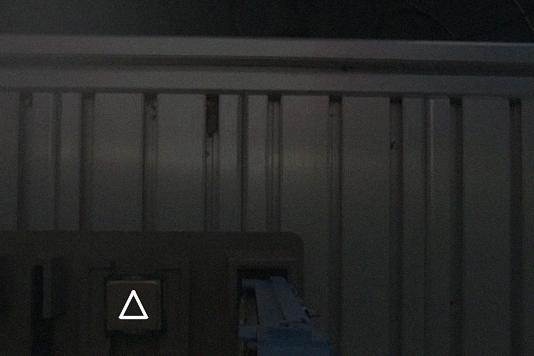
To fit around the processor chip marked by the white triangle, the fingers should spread 3.3 cm.
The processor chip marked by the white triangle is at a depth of 30.2 cm.
